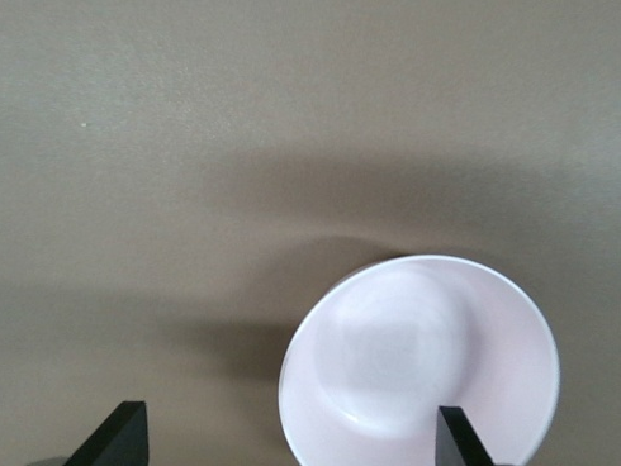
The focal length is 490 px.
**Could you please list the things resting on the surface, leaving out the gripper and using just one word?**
Bowl

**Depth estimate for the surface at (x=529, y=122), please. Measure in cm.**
It's about 23 centimeters away.

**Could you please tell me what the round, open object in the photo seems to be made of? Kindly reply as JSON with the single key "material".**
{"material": "plastic or ceramic"}

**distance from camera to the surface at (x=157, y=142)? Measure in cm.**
The surface at (x=157, y=142) sits about 22 centimeters away.

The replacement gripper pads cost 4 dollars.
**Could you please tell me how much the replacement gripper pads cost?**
4 dollars

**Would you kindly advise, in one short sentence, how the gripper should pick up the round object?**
Please grip it gently by the rim, with one finger inside and one outside.

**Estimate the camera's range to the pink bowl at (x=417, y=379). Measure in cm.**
25 centimeters or so.

